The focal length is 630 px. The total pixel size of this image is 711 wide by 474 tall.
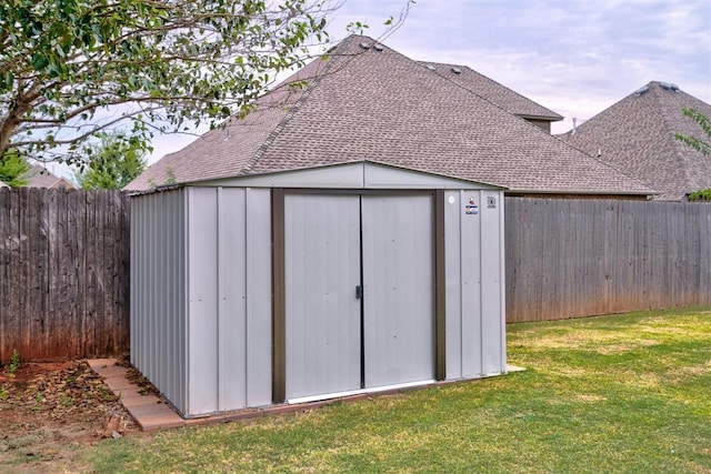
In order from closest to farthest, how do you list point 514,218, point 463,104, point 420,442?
point 420,442 < point 514,218 < point 463,104

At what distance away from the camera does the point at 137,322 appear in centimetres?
694

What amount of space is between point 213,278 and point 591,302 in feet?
25.2

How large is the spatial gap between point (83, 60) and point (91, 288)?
2.64m

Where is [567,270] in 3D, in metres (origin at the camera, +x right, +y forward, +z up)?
(3.55, 10.52, -0.56)

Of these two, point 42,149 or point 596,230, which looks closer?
point 42,149

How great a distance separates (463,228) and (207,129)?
311 centimetres

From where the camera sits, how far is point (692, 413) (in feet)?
17.0

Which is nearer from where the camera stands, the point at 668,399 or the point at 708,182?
the point at 668,399

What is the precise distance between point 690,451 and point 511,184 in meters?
9.96

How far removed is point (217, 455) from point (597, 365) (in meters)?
4.50

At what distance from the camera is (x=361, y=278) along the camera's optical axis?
5906 millimetres

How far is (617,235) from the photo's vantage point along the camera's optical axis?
35.9 ft

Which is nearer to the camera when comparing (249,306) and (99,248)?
(249,306)

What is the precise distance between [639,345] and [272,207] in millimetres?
5372

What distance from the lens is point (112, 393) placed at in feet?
19.5

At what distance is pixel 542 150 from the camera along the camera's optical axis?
16.2 meters

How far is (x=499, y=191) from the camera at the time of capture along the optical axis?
651cm

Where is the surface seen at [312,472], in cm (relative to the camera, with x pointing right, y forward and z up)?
(-27, 399, -150)

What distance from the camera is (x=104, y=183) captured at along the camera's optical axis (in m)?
27.0

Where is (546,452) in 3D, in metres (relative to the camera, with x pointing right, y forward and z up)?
(1.31, 4.31, -1.48)

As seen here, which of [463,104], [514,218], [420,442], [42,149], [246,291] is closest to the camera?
[420,442]

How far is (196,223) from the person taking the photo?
5.18m
